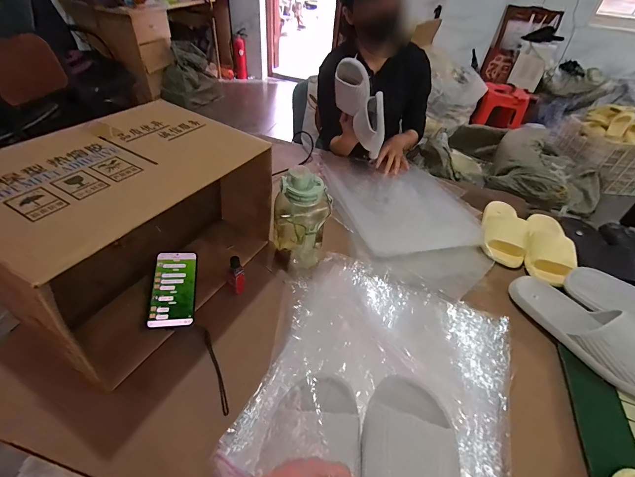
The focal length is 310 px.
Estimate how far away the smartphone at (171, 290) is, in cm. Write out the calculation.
Edges: (173, 252), (169, 328)
True size parallel to the image plane: about 14.0 cm
Apparent size = sqrt((173 - 169)^2 + (328 - 252)^2) = 76 px
Depth = focal length * true size / apparent size = 310 * 14.0 / 76 = 57.1 cm
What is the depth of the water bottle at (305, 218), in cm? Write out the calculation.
Edges: (312, 171), (288, 267)
True size parallel to the image plane: about 19.3 cm
Apparent size = sqrt((312 - 288)^2 + (267 - 171)^2) = 99 px
Depth = focal length * true size / apparent size = 310 * 19.3 / 99 = 60.4 cm
